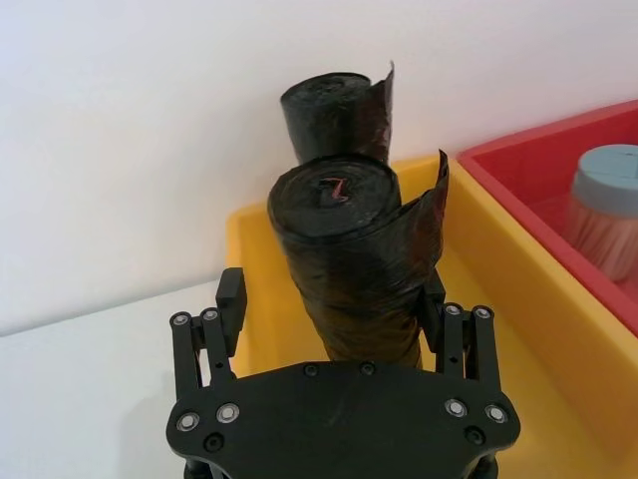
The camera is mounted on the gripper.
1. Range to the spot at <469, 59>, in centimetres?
The spot at <469, 59> sits about 27.6 centimetres away.
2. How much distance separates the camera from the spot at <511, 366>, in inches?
It's roughly 9.5 inches from the lens.
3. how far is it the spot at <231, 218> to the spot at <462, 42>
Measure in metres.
It's about 0.206 metres.
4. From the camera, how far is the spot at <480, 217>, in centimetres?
Roughly 26.7 centimetres.
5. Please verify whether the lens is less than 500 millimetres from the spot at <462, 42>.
yes
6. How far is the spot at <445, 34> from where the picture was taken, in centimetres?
It's roughly 26.1 centimetres from the lens.
